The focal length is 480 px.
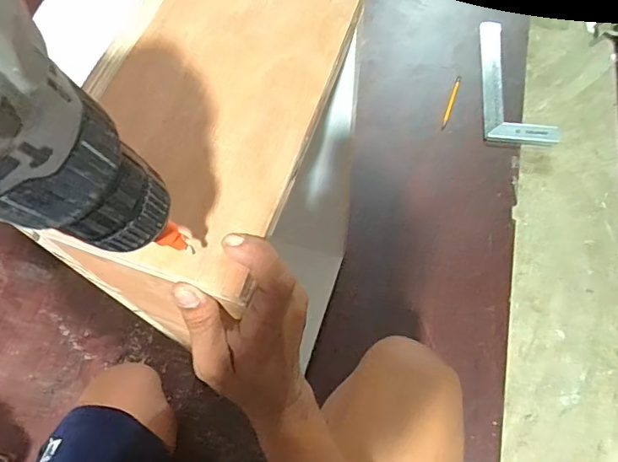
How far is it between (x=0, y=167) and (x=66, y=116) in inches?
0.86

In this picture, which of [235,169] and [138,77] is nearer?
[235,169]

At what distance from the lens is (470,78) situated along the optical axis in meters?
0.994

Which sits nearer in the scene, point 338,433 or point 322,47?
point 322,47

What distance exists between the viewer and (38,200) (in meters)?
0.140

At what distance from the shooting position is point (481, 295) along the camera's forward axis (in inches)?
32.16

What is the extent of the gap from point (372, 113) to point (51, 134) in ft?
2.998

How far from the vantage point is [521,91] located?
99.4 centimetres

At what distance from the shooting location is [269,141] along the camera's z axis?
0.307m

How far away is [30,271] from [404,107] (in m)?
0.769

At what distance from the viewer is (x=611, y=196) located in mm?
929

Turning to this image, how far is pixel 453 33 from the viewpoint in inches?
41.34

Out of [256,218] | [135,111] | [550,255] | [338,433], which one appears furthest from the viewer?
[550,255]

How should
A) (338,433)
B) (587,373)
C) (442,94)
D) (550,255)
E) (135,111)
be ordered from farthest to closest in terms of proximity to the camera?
(442,94) > (550,255) > (587,373) > (338,433) > (135,111)

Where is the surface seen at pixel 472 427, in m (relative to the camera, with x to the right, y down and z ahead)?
(0.245, 0.295, 0.725)

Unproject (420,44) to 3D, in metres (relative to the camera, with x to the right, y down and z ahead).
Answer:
(0.245, -0.410, 1.057)

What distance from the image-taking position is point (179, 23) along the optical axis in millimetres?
353

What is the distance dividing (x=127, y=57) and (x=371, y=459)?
1.236 feet

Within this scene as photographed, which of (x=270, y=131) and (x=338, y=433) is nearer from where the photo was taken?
(x=270, y=131)

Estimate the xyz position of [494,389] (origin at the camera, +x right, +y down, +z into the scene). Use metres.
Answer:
(0.287, 0.246, 0.746)

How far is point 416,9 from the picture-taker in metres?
1.100

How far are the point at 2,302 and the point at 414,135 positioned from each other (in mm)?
799

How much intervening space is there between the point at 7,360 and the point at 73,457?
31.7 centimetres
